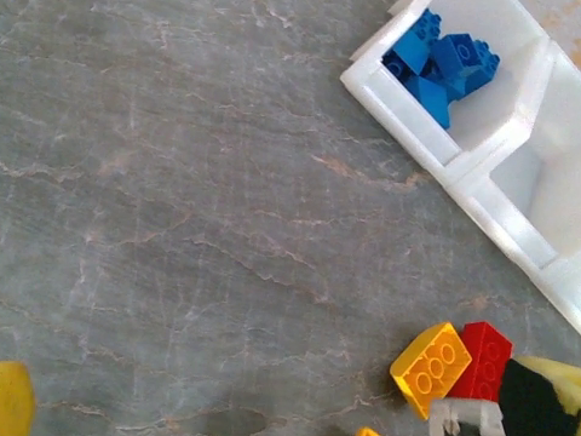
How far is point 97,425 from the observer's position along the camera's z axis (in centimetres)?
22.3

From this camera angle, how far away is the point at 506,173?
47.4 cm

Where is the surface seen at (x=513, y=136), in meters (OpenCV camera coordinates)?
(0.165, -0.061, 0.361)

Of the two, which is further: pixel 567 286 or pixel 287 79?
pixel 567 286

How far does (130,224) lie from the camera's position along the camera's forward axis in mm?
260

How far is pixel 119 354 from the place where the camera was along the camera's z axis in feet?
0.781

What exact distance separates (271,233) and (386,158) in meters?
0.135

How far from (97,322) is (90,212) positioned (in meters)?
0.059

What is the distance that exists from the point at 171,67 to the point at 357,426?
25.9 cm

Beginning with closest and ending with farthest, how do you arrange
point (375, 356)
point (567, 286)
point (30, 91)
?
1. point (30, 91)
2. point (375, 356)
3. point (567, 286)

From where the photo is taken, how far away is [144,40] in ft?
0.984

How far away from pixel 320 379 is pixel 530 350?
8.70 inches

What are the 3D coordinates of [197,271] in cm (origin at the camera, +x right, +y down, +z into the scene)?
(-5.4, 3.1, 27.5)

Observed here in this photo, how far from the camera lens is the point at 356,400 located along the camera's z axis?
308 millimetres

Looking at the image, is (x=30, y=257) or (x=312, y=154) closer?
(x=30, y=257)

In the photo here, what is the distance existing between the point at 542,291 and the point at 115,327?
1.155ft

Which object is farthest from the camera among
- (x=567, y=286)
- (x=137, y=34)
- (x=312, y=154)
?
(x=567, y=286)

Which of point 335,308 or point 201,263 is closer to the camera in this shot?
point 201,263

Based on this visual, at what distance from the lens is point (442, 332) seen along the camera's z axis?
334 millimetres

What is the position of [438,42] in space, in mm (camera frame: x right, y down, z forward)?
(121, -144, 395)

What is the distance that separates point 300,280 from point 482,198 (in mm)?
168

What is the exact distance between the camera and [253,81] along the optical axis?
0.340m

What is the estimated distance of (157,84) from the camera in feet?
0.972
